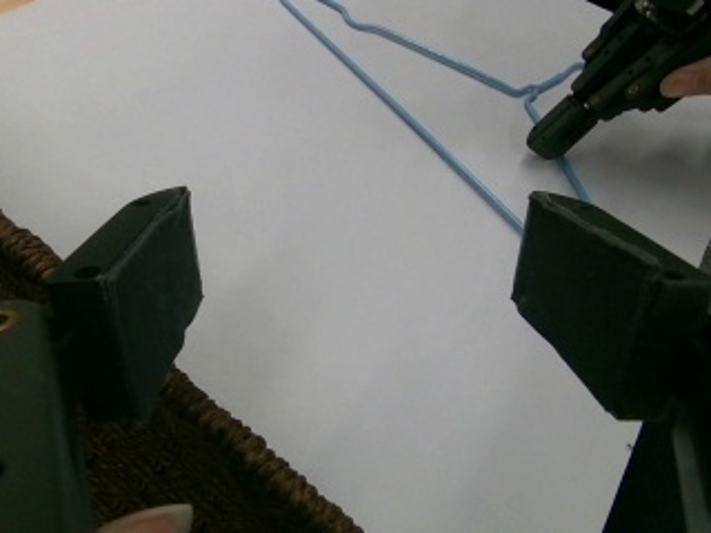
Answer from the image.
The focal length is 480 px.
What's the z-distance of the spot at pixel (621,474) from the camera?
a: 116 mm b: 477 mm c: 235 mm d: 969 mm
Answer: c
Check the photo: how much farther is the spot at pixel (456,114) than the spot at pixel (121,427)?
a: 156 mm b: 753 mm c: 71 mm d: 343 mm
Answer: a
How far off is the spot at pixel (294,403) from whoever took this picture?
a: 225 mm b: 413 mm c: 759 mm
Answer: a
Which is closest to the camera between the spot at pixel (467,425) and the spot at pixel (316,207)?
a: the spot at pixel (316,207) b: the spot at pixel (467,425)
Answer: b
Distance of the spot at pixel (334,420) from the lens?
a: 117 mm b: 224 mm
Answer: b
